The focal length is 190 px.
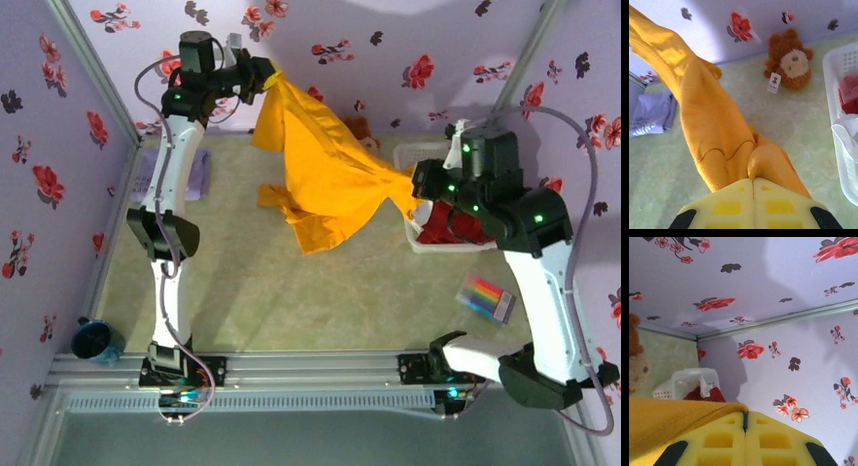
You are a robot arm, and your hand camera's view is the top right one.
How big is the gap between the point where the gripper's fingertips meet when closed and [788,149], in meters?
0.421

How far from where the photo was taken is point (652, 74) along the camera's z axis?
2.917 ft

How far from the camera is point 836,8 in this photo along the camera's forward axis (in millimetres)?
523

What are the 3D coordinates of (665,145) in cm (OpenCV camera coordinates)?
(-28.9, 11.6, 69.5)

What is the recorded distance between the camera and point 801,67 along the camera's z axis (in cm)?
49.1

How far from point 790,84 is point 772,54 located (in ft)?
0.364

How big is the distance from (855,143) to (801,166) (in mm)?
157

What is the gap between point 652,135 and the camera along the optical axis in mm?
750

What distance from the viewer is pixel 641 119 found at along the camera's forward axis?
2.561ft

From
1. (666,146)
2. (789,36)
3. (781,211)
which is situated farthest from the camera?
(666,146)

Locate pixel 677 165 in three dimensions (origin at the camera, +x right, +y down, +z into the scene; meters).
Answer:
(-0.223, 0.172, 0.632)

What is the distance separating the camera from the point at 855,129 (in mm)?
347

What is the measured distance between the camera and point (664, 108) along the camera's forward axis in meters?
0.743

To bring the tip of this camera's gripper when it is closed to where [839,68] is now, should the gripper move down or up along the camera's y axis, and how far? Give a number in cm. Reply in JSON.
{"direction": "up", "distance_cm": 15.4}

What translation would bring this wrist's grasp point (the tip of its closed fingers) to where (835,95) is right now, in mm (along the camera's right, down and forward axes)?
(204, -78, 319)

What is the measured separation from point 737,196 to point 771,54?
1.763 feet

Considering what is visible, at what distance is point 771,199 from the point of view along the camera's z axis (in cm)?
7.0

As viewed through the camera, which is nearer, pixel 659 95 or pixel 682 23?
pixel 682 23

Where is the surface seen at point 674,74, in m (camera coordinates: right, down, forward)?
(-0.101, -0.059, 0.276)

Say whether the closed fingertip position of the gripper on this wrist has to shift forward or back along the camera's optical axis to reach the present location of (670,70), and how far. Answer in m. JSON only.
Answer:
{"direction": "forward", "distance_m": 0.186}

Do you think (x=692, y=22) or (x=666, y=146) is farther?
(x=666, y=146)

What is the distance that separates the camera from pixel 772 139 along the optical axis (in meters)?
0.525

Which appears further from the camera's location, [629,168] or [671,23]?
[629,168]

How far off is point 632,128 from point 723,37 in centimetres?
51.8

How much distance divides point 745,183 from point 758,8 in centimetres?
58.0

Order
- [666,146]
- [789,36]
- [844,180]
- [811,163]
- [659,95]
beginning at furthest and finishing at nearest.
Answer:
[659,95] → [666,146] → [789,36] → [811,163] → [844,180]

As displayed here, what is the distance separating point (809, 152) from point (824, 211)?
0.436m
